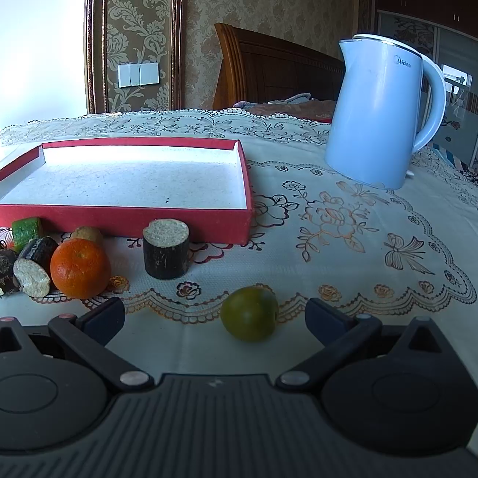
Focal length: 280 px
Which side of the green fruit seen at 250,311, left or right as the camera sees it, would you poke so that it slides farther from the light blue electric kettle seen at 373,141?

right

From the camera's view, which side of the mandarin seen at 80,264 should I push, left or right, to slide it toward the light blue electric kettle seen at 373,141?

left

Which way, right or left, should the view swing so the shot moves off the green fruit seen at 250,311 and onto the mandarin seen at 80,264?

left

